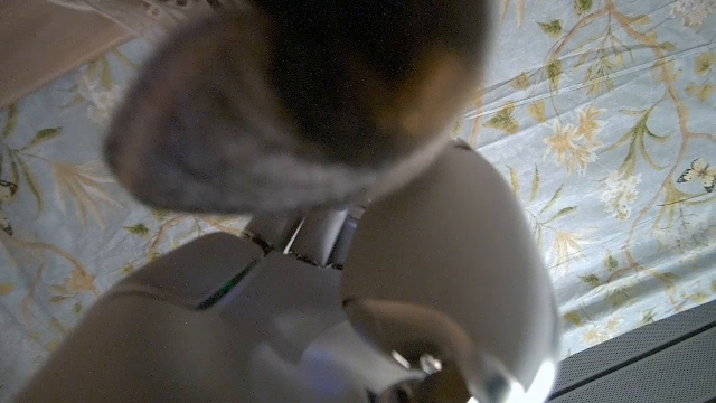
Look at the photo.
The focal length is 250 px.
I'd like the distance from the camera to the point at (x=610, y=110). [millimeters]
404 millimeters
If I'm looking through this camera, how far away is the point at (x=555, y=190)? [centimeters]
43.7 centimeters
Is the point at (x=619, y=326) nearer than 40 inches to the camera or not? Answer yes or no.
yes
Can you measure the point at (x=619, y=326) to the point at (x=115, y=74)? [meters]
0.992 meters
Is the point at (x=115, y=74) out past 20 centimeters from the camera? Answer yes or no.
yes
